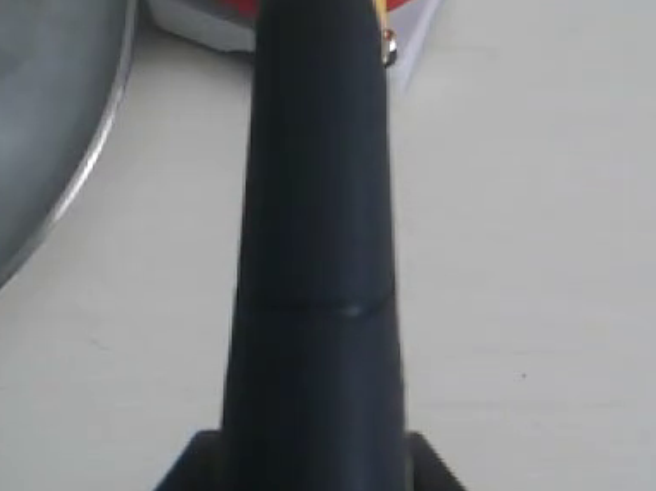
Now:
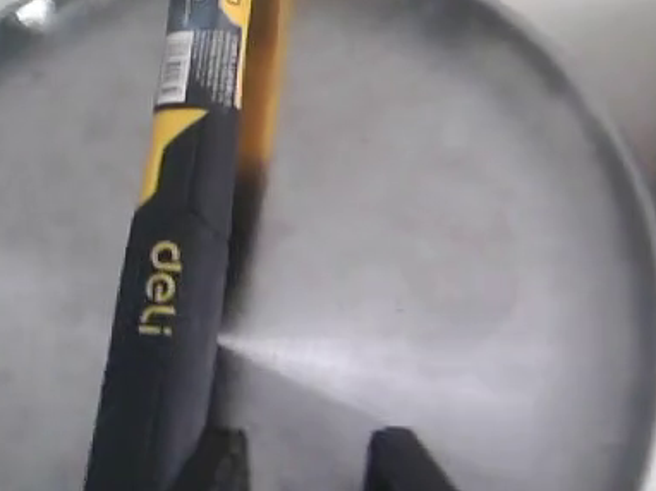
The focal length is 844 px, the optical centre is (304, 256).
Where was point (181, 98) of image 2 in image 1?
out of view
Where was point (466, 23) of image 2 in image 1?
out of view
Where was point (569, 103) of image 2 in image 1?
out of view
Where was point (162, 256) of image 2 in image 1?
out of view
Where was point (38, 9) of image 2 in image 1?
out of view
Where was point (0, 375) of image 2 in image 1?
out of view
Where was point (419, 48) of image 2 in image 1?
out of view
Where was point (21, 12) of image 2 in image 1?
out of view
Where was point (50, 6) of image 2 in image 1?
out of view
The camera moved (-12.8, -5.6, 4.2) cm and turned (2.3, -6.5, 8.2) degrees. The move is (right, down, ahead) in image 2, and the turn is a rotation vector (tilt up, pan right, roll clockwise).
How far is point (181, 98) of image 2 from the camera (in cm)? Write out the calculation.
Match in image 1: out of view, so can't triangulate
Depth by eye ≈ 25.3 cm
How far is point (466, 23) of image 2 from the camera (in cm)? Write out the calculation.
Match in image 1: out of view, so can't triangulate
Depth by eye ≈ 26.3 cm
